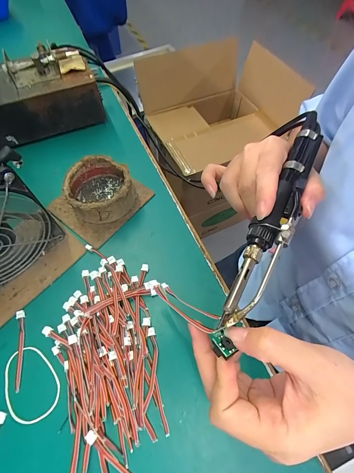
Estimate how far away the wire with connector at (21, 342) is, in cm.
24.8
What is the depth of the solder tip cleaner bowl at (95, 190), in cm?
31.9
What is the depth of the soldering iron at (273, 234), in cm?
20.5
